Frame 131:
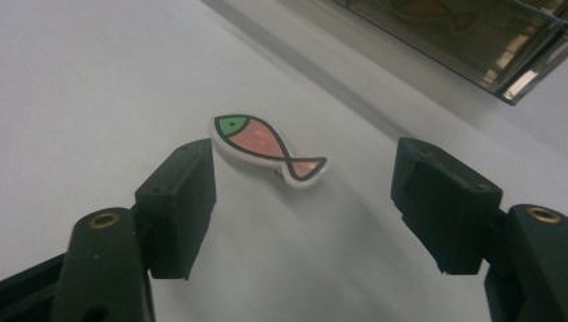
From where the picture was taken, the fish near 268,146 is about 119 millimeters away.
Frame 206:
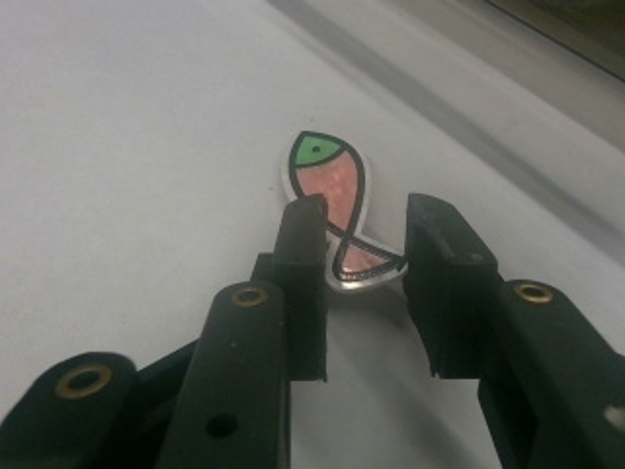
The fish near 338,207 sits 106 millimeters from the camera.
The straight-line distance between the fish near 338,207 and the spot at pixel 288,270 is 34 millimeters.
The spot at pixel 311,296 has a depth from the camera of 77 millimeters.
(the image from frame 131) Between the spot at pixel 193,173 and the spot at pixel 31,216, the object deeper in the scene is the spot at pixel 31,216.
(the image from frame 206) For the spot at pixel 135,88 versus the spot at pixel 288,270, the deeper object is the spot at pixel 135,88.
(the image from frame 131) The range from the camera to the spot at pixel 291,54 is 164 millimeters.
